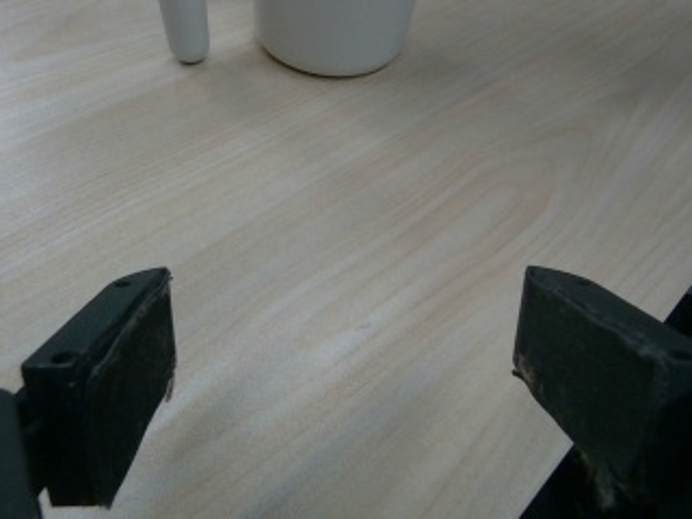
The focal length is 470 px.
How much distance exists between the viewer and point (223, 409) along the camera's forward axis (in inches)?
4.58

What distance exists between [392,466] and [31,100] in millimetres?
184

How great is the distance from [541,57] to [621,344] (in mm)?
211

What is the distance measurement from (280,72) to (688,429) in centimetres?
18.9

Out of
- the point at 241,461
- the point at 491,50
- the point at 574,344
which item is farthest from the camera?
the point at 491,50

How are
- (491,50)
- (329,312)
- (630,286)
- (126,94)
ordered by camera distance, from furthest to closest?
(491,50) → (126,94) → (630,286) → (329,312)

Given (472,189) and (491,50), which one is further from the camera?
(491,50)

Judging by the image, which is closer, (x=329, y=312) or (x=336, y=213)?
(x=329, y=312)

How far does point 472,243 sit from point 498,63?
4.59 inches

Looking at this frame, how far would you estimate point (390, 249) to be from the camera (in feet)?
0.507

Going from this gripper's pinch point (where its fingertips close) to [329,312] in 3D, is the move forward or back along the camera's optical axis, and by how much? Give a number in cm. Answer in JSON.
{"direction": "forward", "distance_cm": 2.4}

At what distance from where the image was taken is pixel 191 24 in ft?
0.598

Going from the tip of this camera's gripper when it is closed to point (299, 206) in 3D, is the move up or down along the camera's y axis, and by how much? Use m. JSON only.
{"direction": "up", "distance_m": 0.026}

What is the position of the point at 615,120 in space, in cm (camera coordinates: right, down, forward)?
(11.8, -6.2, 21.5)

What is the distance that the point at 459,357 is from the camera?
13.5cm

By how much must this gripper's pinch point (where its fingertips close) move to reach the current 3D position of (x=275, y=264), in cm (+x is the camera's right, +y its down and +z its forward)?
(-2.3, -0.6, 3.1)

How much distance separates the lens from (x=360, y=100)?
20.0 cm

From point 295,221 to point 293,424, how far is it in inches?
2.63

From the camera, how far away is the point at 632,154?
20.2cm

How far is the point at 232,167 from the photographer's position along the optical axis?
16.6 centimetres

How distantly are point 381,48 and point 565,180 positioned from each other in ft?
0.301

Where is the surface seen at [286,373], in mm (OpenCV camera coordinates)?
(-16, 30, 125)

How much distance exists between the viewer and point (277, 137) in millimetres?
179

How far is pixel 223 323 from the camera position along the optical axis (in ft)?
0.428

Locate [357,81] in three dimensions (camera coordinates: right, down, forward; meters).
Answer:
(0.005, -0.078, 0.207)

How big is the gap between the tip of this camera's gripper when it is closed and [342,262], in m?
0.036

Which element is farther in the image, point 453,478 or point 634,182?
point 634,182
